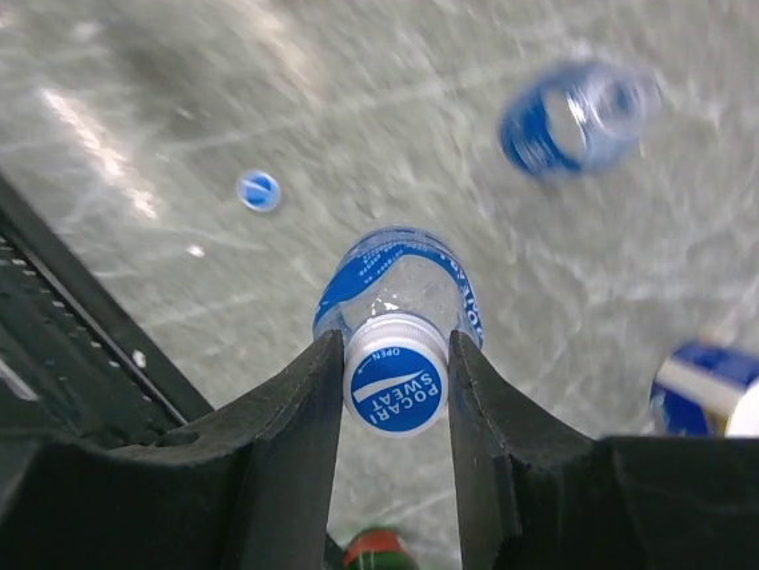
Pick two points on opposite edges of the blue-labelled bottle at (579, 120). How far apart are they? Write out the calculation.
True size: about 5.6 cm
Opposite edges: (573, 63), (585, 169)
Size in the image = sqrt((585 - 573)^2 + (169 - 63)^2) = 107 px
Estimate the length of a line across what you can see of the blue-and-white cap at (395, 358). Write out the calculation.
True size: about 3.5 cm
Opposite edges: (395, 314), (395, 437)
Size in the image = 437 - 314 = 123 px
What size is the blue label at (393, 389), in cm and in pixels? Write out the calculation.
True size: about 2.5 cm
Opposite edges: (350, 389), (440, 389)
Size in the image = 440 - 350 = 90 px
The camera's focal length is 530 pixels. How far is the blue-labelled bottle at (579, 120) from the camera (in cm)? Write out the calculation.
Distance from the camera = focal length * true size / size in the image = 530 * 5.6 / 107 = 27.7 cm
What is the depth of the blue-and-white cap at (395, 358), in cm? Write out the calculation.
Distance from the camera = focal length * true size / size in the image = 530 * 3.5 / 123 = 15.1 cm
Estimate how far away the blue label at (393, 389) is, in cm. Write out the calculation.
Distance from the camera = focal length * true size / size in the image = 530 * 2.5 / 90 = 14.7 cm
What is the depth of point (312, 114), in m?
0.419
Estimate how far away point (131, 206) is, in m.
0.405
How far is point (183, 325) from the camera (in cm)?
42.3
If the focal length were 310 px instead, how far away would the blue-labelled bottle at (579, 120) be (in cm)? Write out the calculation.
Distance from the camera = focal length * true size / size in the image = 310 * 5.6 / 107 = 16.2 cm
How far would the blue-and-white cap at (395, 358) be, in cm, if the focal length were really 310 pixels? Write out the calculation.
Distance from the camera = focal length * true size / size in the image = 310 * 3.5 / 123 = 8.8 cm
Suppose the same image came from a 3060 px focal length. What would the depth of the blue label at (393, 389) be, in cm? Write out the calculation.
Distance from the camera = focal length * true size / size in the image = 3060 * 2.5 / 90 = 85.0 cm
